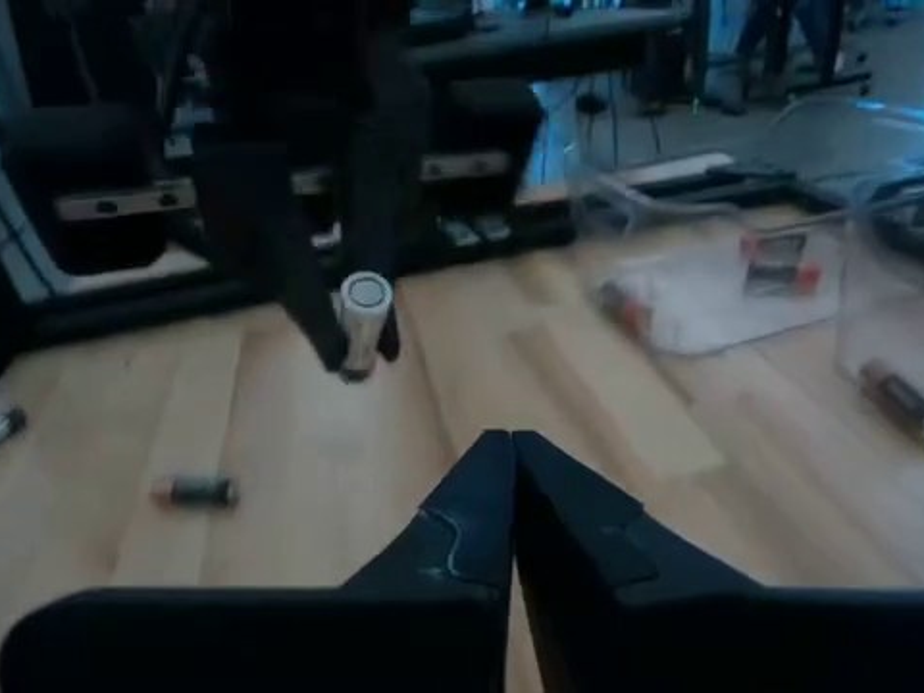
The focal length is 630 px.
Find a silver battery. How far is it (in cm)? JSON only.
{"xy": [366, 291], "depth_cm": 18.6}
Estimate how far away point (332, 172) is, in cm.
23.3
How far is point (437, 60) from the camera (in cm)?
84.3
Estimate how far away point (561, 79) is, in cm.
89.5
